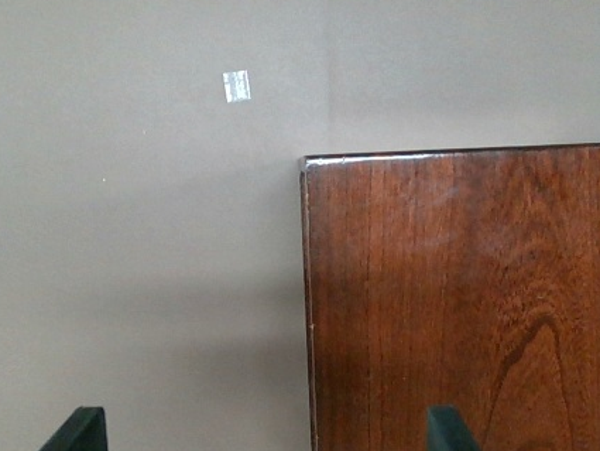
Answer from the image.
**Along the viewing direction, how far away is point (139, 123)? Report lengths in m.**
0.55 metres

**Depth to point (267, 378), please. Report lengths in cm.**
58 centimetres

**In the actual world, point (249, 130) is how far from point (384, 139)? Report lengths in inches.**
5 inches

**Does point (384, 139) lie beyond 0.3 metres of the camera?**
yes

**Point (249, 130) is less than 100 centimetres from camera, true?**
yes

